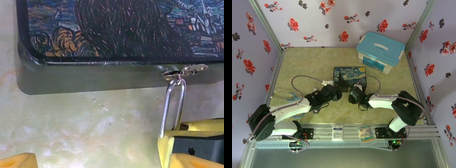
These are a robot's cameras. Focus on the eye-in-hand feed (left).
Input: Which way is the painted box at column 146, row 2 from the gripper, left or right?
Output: My answer: right.
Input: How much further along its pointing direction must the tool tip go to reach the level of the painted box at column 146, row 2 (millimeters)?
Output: Approx. 92 millimeters.
